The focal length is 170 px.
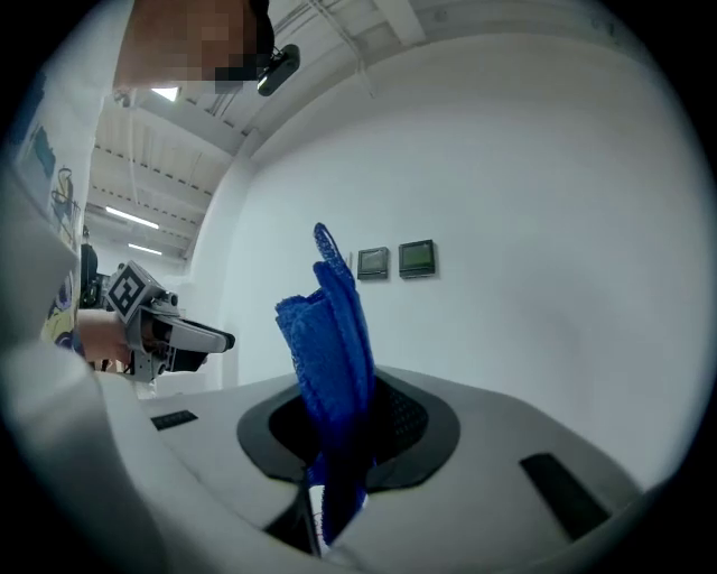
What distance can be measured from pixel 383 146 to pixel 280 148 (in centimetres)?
138.6

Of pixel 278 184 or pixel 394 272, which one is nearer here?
pixel 394 272

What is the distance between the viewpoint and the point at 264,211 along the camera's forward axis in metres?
1.034

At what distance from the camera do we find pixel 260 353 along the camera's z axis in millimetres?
718

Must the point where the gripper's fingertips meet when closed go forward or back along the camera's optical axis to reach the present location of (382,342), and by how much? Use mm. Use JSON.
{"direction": "forward", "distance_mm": 296}

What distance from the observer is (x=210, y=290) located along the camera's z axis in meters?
1.176

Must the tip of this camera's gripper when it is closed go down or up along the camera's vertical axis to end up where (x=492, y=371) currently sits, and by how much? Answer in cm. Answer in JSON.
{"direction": "down", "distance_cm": 11.7}

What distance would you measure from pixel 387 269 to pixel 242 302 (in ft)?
3.155

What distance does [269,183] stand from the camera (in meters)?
1.150

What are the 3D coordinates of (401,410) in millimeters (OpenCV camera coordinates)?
(20, 59, 66)

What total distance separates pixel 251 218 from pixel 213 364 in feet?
4.252

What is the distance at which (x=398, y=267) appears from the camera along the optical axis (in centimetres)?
42.2

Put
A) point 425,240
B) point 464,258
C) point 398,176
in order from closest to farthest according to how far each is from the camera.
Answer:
point 464,258 → point 425,240 → point 398,176

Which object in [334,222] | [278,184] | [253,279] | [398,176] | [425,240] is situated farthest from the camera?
[278,184]

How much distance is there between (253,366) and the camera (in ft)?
2.427

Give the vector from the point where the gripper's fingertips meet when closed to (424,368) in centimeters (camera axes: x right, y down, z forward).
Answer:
(15.1, 13.1, 22.7)

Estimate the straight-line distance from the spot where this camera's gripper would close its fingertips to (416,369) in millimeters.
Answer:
305

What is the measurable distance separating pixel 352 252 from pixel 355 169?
36.7 cm

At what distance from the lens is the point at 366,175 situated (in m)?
0.556

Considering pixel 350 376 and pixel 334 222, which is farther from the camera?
pixel 334 222

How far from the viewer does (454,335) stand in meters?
0.315

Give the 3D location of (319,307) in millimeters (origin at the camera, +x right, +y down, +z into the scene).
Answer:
(-18, 11, 78)

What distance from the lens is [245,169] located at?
1472 millimetres

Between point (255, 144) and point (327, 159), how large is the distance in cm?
174.1

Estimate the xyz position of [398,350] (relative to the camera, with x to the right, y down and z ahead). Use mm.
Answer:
(94, 156, 376)

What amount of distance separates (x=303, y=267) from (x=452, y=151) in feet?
2.117

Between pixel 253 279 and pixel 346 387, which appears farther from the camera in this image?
pixel 253 279
